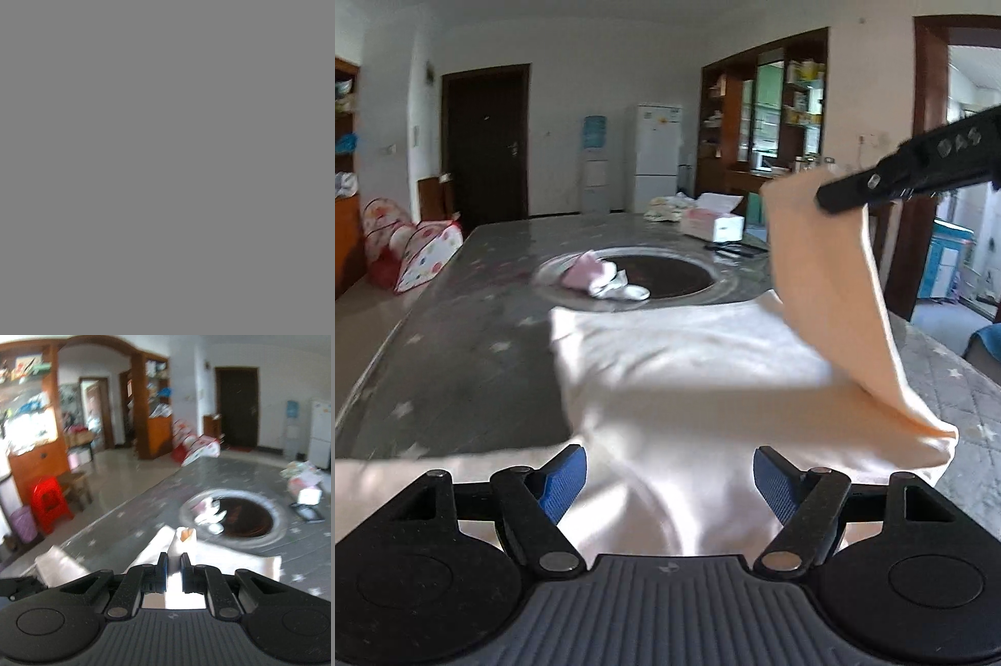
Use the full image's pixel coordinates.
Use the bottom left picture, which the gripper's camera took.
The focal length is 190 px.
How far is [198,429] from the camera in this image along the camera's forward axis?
366.0cm

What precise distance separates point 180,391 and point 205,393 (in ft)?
1.91

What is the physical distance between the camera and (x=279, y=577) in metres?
0.30

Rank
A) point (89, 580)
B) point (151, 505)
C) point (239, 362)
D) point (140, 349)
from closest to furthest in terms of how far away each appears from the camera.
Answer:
point (89, 580) < point (151, 505) < point (140, 349) < point (239, 362)

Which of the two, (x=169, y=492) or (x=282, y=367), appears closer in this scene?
(x=169, y=492)

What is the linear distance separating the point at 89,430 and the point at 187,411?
2163mm

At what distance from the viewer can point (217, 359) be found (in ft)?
11.25

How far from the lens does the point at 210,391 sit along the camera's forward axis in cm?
376.4

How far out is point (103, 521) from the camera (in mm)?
544

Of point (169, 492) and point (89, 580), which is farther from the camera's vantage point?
point (169, 492)

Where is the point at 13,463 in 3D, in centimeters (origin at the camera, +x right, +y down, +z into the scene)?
(-153.0, -39.8, 141.8)

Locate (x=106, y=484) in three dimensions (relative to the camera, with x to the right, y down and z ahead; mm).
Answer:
(-873, -235, 2686)

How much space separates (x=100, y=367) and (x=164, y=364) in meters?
1.75

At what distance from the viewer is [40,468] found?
1.73m

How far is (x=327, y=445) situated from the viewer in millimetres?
2599

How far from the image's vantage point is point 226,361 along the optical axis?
11.064ft

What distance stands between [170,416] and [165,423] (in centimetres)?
23.5
